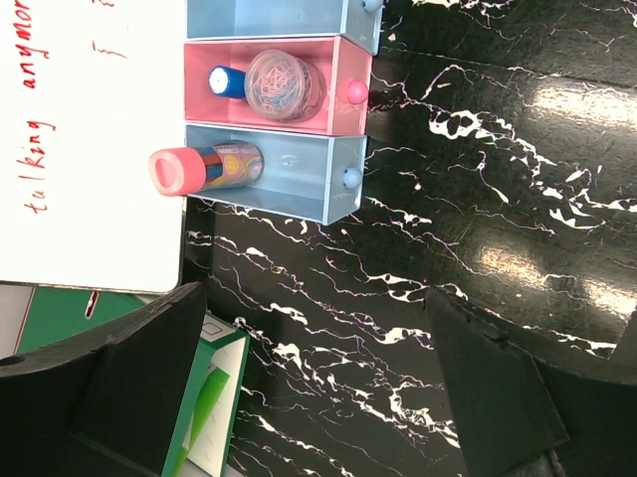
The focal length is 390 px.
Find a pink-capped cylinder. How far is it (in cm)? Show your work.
Pixel: (182, 171)
Edges: (204, 148), (208, 188)
Span in pixels = sqrt((208 - 204)^2 + (188 - 148)^2) = 40 px
Actual span ≈ 3.6 cm
Depth = focal length * actual span / span in pixels = 390 * 3.6 / 40 = 35.1 cm
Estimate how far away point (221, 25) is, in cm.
39.4
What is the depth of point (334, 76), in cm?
30.2
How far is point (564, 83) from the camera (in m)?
0.298
